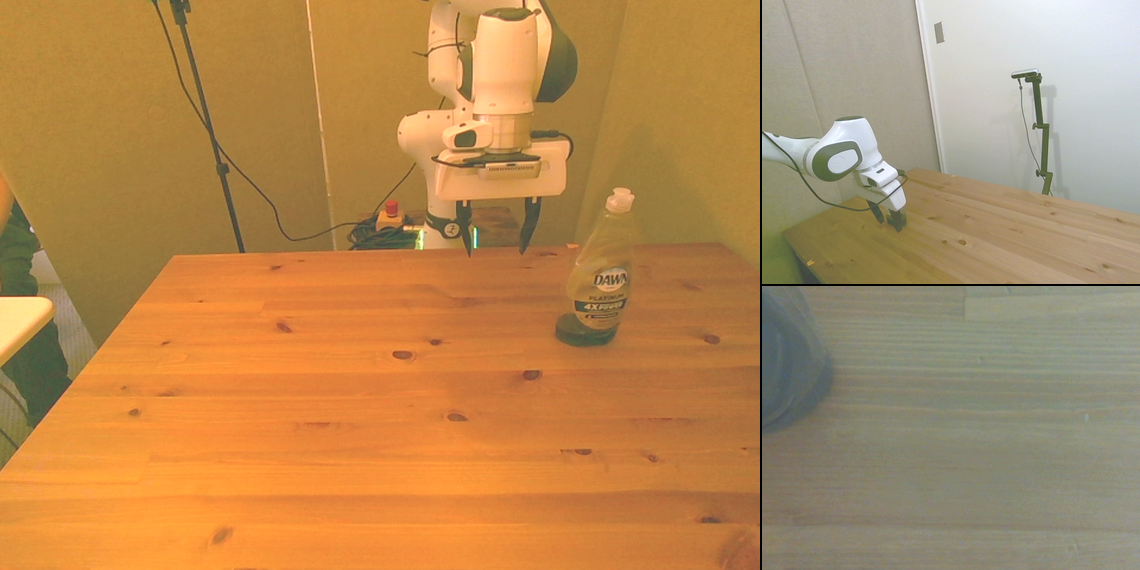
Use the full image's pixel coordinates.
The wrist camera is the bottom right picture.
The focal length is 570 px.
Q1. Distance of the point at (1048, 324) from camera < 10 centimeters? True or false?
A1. False

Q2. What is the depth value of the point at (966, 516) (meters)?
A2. 0.240 meters

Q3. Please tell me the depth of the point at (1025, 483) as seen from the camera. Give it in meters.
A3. 0.242 meters

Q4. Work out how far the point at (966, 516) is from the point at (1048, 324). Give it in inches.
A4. 3.6 inches

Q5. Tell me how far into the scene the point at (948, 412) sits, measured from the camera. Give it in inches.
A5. 9.8 inches

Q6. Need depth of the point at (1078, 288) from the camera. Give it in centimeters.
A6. 25.6 centimeters

